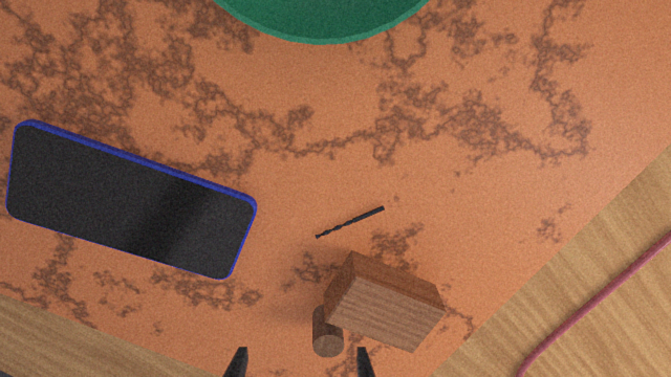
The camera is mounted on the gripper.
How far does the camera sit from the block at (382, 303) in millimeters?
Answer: 300 millimeters
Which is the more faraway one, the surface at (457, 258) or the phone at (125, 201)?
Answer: The surface at (457, 258)
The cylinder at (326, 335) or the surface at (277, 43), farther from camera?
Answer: The cylinder at (326, 335)
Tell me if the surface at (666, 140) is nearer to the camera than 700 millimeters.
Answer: Yes
